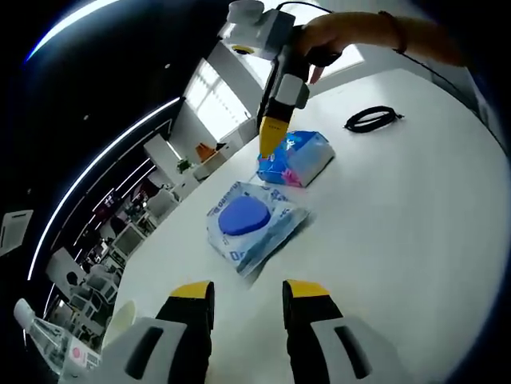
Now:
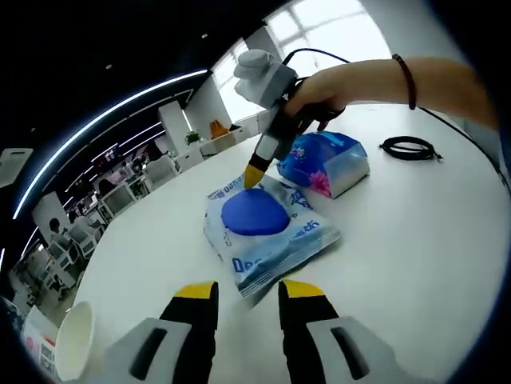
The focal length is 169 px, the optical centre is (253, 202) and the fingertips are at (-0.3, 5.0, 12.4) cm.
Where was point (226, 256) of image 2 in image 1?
[226, 252]
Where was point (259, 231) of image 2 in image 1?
[249, 228]
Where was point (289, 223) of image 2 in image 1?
[271, 216]
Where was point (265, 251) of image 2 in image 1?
[254, 241]
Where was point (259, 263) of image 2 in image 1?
[249, 249]
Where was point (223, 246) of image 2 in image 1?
[222, 246]
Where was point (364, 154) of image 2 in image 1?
[325, 140]
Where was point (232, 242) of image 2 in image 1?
[229, 241]
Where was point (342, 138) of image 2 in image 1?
[300, 134]
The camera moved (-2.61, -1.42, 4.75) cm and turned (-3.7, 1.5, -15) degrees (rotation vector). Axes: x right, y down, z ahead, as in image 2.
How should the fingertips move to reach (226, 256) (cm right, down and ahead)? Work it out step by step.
In image 1: (226, 252)
Lens distortion: small
Corrected for the turn = (226, 252) rotated by (3.7, -1.5, 15) degrees = (211, 232)
Disparity in y = 232 − 256 = -24 px
Pixels from centre = 232 − 202 = 30 px
Depth = (focal length × move down − pixels from centre × move ahead) ÷ disparity = (169 × (-1.42) − 30 × 4.75) ÷ (-24) = (-239.98 − 142.5) ÷ (-24) = -382.48 ÷ (-24) = 15.9 cm
Right of the camera ≈ -2.6 cm
Down from the camera ≈ 5.3 cm
From the fingertips = (right, down, depth) − fingertips = (-2.6, 5.3, 15.9) − (-0.3, 5.0, 12.4) = (-2.3, 0.3, 3.5) cm
Between the fingers? no
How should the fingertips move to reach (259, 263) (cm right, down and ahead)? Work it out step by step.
In image 1: (249, 249)
Lens distortion: small
Corrected for the turn = (249, 249) rotated by (3.7, -1.5, 15) degrees = (234, 234)
Disparity in y = 234 − 263 = -29 px
Pixels from centre = 234 − 202 = 32 px
Depth = (focal length × move down − pixels from centre × move ahead) ÷ disparity = (169 × (-1.42) − 32 × 4.75) ÷ (-29) = (-239.98 − 152) ÷ (-29) = -391.98 ÷ (-29) = 13.5 cm
Right of the camera ≈ 0.5 cm
Down from the camera ≈ 5.1 cm
From the fingertips = (right, down, depth) − fingertips = (0.5, 5.1, 13.5) − (-0.3, 5.0, 12.4) = (0.8, 0.1, 1.1) cm
Between the fingers? maybe
